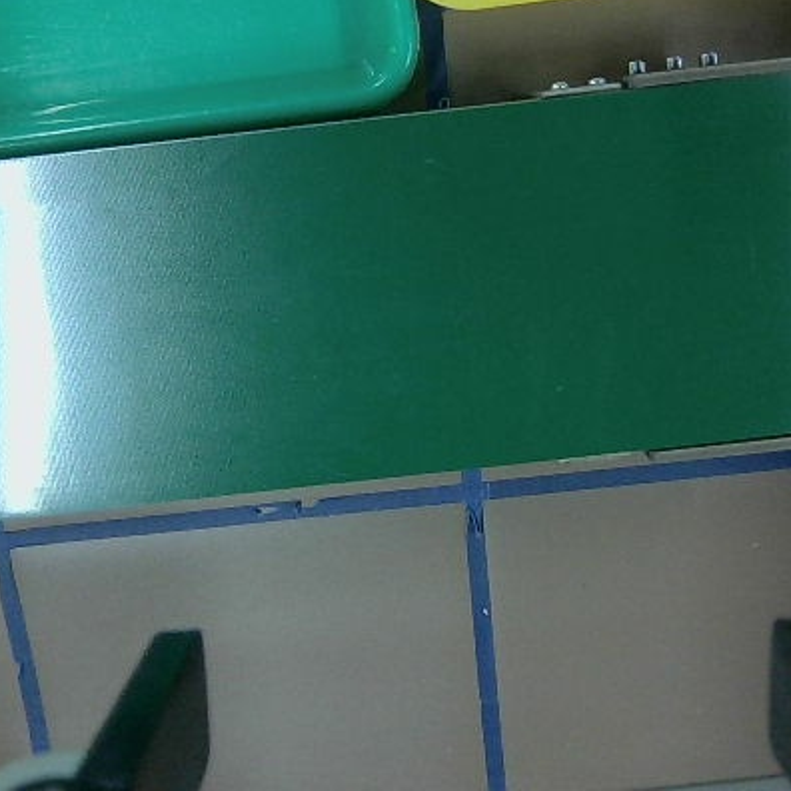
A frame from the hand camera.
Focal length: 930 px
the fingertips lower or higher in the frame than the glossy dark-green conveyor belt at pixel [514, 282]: lower
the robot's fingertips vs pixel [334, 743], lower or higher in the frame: higher
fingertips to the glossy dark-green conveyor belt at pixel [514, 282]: 0.028 m right / 0.045 m up / 0.222 m forward
